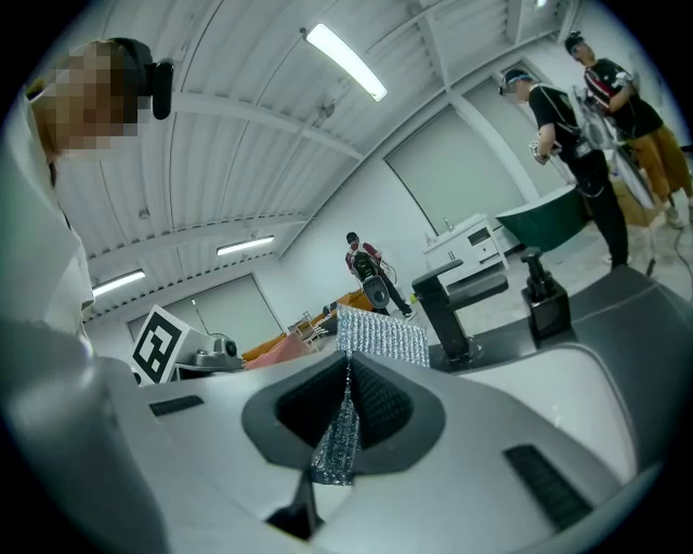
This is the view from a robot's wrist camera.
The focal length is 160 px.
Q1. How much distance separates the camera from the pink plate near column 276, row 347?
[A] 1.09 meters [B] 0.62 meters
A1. [A]

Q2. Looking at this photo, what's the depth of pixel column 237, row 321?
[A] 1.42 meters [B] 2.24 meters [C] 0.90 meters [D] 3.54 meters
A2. [D]

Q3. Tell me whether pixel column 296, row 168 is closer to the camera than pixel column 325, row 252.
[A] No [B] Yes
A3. [B]

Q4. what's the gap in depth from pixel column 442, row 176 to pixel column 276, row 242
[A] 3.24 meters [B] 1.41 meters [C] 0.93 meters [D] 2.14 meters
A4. [D]

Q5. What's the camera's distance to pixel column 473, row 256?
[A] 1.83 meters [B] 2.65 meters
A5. [A]

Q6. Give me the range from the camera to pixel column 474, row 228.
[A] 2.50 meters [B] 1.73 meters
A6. [B]

